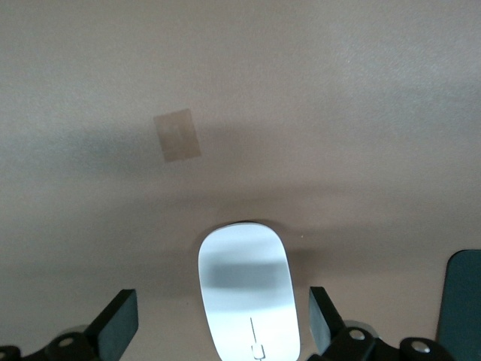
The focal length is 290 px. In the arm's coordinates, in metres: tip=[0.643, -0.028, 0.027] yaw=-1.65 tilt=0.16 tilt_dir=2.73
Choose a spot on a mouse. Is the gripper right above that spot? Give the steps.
Mouse: pixel (244, 274)
Where the gripper would land: (228, 273)
Offset right in the image ≈ 0.011 m
Offset up in the image ≈ -0.001 m
Image right, in the arm's axes = (cos(yaw), sin(yaw)) = (cos(-1.65), sin(-1.65)) = (-0.079, -0.997)
Image up, in the arm's axes = (-sin(yaw), cos(yaw)) = (0.997, -0.079)
Move = offset right × image right + offset up × image up = 0.011 × (-0.079, -0.997) + (-0.001) × (0.997, -0.079) = (-0.002, -0.011) m
Goal = tip + move = (0.643, -0.028) + (-0.002, -0.011) = (0.641, -0.039) m
Length of the move = √((-0.002)² + (-0.011)²) = 0.011 m
Lined up (within 0.02 m)? 0.011 < 0.02, so yes
